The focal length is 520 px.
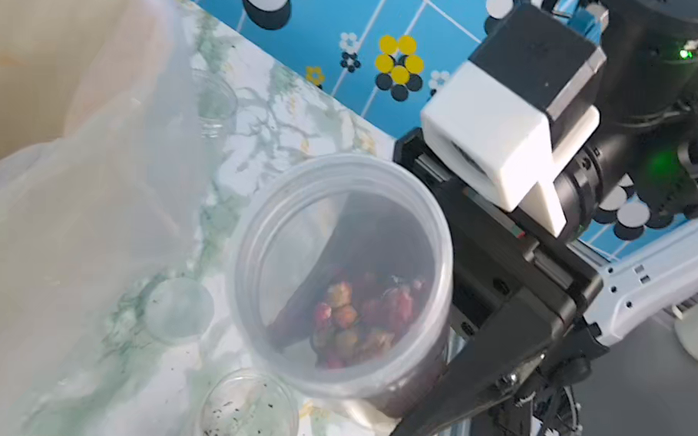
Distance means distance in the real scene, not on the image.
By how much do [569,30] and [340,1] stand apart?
0.657 meters

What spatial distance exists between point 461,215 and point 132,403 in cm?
34.0

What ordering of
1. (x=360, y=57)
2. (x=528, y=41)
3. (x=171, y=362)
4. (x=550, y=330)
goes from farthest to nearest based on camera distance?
(x=360, y=57), (x=171, y=362), (x=550, y=330), (x=528, y=41)

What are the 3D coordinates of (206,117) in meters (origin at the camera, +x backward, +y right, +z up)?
(-0.641, -0.169, 0.118)

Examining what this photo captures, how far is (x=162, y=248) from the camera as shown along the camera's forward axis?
272 mm

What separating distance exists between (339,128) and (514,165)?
629 mm

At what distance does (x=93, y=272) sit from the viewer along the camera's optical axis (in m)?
0.228

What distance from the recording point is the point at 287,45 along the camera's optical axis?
2.678 feet

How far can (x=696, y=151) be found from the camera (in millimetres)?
238

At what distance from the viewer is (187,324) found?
1.583 ft

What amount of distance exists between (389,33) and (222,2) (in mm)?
269

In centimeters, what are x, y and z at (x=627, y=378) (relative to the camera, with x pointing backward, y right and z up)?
(-74.0, 41.3, -21.9)

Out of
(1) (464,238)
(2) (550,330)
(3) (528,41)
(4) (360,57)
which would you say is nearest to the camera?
(3) (528,41)

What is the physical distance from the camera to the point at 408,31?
73.9 centimetres

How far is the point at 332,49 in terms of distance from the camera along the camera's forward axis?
796 mm

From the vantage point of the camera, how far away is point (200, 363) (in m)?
0.474

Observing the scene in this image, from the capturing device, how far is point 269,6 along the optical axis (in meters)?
0.783

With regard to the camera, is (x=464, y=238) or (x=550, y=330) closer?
(x=550, y=330)

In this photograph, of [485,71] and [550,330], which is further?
[550,330]

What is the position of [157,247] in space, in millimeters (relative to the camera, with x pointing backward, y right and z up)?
(-268, -93, -12)

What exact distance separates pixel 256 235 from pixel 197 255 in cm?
42.2

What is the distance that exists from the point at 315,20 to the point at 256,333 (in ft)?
2.359
